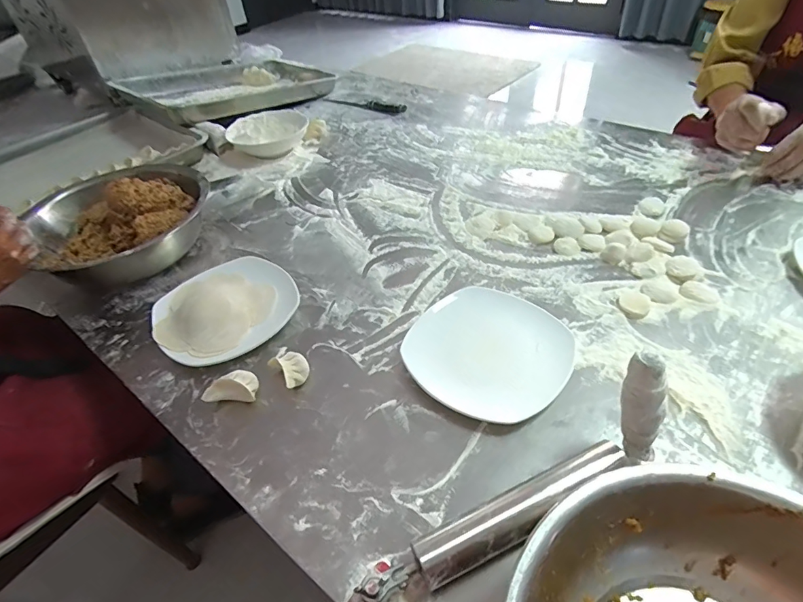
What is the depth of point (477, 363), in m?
0.510
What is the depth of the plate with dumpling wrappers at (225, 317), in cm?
59.8
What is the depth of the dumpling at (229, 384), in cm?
50.5
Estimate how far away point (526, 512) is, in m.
0.361
